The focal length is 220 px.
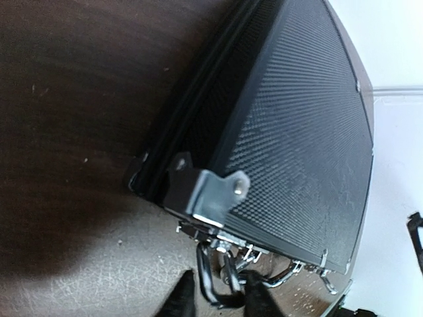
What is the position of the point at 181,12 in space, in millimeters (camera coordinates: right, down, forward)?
(-24, -103, 125)

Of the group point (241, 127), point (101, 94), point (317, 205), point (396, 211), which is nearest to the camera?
point (241, 127)

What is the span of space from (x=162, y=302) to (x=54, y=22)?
182 mm

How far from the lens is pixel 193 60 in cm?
13.4

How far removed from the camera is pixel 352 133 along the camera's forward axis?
185 mm

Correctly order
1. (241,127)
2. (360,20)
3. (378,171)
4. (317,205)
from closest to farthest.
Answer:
(241,127) → (317,205) → (360,20) → (378,171)

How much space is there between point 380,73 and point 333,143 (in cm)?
66.2

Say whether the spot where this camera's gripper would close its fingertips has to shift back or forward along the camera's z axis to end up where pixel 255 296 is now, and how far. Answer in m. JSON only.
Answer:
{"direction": "back", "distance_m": 0.024}

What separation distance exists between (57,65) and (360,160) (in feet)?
0.920

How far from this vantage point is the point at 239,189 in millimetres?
77

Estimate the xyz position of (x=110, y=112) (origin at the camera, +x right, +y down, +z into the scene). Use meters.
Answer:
(-0.055, -0.027, 0.103)

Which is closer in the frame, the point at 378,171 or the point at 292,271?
the point at 292,271

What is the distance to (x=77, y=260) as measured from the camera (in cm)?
9.4

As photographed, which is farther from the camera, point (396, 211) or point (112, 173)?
point (396, 211)

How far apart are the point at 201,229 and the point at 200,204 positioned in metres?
0.036

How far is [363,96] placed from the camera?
1.645 feet

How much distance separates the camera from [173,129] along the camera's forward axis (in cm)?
9.5

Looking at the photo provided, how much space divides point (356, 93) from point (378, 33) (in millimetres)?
386

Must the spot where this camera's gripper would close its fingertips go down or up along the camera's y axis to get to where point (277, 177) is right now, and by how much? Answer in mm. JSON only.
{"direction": "up", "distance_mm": 47}

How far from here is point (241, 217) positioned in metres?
0.080

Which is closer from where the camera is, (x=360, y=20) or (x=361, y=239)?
(x=360, y=20)

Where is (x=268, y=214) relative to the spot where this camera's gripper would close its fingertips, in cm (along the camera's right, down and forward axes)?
(2.1, -3.1, 0.0)

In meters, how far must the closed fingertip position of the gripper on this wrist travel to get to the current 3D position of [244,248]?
0.055

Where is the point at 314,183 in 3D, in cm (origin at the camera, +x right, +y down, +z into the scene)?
(5.8, 1.1, 12.4)

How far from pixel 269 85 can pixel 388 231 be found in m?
0.814

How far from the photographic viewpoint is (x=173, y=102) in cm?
10.6

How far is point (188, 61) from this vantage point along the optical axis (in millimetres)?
132
